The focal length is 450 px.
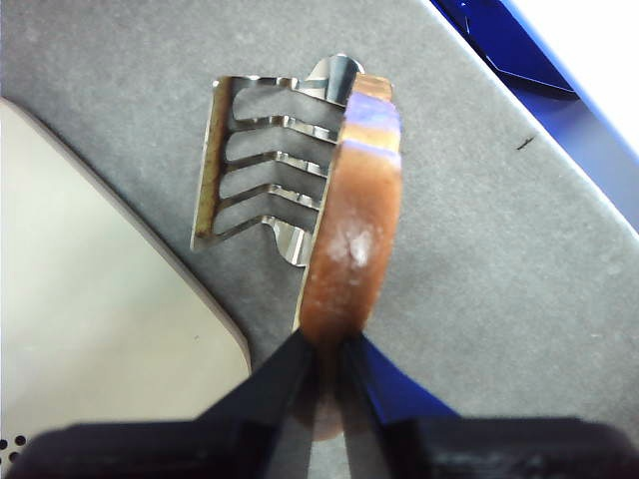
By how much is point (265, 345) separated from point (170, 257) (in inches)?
3.30

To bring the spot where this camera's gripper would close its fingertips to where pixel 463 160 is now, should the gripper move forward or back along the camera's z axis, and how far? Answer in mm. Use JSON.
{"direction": "forward", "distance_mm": 92}

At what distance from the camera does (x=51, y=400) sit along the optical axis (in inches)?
10.70

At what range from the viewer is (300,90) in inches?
9.16

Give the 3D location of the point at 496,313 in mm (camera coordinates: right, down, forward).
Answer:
(93, 40, 248)

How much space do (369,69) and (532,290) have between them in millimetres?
141

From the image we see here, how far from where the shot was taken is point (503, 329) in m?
0.251

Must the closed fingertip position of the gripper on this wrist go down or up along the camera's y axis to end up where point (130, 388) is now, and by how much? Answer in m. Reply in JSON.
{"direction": "down", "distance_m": 0.054}

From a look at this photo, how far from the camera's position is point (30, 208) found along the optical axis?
0.229 m

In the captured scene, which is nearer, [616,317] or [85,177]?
[616,317]

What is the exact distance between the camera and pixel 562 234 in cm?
22.5

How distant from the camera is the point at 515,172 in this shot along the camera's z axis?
22.0 cm

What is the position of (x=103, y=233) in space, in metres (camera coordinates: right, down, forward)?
(-0.117, -0.004, 0.239)

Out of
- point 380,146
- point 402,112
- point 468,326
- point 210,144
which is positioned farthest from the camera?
point 468,326

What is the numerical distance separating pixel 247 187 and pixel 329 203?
0.550 feet

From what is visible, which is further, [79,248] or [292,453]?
[79,248]

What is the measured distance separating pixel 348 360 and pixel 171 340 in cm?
16.3

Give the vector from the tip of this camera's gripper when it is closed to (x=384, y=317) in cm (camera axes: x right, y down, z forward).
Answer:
(3.4, 1.9, 13.5)

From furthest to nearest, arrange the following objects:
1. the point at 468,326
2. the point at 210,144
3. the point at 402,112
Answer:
the point at 468,326, the point at 402,112, the point at 210,144

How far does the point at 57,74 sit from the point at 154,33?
0.071m

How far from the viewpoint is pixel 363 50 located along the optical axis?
0.718 ft

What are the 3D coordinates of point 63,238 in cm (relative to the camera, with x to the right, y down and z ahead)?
(-13.5, -0.1, 23.4)

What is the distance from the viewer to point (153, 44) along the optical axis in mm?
245

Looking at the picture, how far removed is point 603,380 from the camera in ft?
0.807

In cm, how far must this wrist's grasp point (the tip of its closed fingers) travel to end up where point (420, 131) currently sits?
13.1

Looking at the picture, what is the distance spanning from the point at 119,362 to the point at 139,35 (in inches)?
6.98

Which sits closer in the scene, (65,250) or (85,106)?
(65,250)
